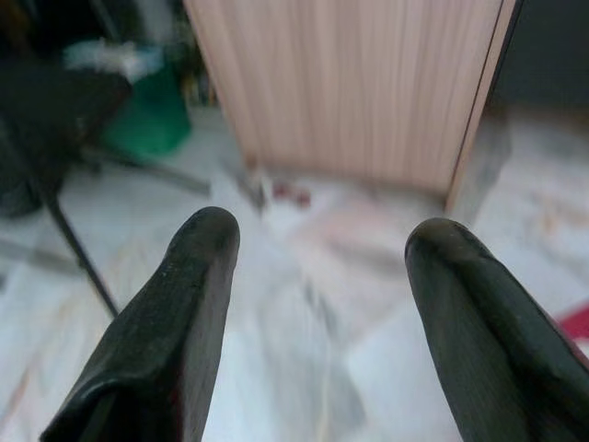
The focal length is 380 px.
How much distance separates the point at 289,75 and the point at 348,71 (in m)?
0.131

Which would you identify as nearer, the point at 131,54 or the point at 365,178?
the point at 365,178

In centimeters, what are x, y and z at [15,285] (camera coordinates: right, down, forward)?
(-74.9, 17.7, 97.3)

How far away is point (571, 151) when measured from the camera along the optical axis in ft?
3.297

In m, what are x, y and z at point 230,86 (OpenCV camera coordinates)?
(-0.156, -0.310, 0.860)

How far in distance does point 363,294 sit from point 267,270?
0.235 metres

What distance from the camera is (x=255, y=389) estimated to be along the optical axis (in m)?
0.730

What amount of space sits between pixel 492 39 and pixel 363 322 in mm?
572

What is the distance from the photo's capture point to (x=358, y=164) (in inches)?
35.72

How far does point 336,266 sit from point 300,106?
1.239 ft

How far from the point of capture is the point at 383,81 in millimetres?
711

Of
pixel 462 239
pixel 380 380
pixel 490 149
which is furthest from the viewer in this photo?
pixel 490 149

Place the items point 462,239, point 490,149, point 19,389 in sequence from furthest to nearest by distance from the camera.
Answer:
point 490,149 → point 19,389 → point 462,239

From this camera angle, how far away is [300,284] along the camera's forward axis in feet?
2.816

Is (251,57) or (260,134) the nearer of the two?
(251,57)

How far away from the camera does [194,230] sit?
0.296 ft

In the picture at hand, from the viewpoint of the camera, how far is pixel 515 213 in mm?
908

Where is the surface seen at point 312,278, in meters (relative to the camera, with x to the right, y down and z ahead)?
(0.035, 0.138, 0.864)

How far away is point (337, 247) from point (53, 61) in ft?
2.659

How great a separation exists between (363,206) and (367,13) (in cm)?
47.4

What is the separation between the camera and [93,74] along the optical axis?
0.818 metres

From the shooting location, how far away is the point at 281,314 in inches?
32.32

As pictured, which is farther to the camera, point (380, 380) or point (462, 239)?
point (380, 380)
